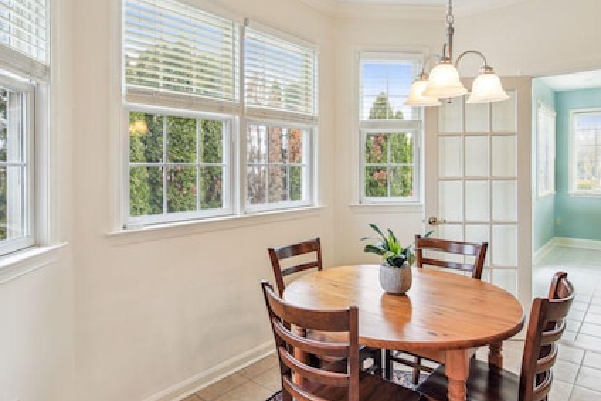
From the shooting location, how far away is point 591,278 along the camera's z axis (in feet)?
16.0

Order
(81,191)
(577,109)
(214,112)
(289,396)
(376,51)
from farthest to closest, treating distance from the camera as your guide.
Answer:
(577,109), (376,51), (214,112), (81,191), (289,396)

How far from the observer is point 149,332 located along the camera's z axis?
89.9 inches

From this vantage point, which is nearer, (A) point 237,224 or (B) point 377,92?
(A) point 237,224

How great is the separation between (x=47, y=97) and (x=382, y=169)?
8.69ft

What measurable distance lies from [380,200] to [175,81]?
6.78ft

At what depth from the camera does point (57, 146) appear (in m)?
1.79

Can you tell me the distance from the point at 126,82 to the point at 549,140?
21.8ft

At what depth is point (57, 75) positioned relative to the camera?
178cm

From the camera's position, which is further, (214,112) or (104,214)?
(214,112)

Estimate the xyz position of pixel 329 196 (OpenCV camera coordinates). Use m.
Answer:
(0.26, -0.05, 3.52)

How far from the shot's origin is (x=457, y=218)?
325 cm

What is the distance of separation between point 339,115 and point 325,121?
0.18 m

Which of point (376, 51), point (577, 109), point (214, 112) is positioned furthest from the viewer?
point (577, 109)

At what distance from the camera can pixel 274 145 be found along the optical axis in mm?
3082

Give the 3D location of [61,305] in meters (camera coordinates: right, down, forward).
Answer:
(-1.11, 0.48, 1.88)

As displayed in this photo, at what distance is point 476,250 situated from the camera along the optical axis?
231 centimetres

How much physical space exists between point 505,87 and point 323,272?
217 centimetres

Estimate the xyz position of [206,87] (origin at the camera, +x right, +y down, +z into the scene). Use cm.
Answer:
(-60, -73, 251)

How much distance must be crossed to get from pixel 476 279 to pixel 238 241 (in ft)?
4.99

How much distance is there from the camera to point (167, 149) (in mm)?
2382

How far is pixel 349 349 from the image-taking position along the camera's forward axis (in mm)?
1251

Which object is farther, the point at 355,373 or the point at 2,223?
the point at 2,223
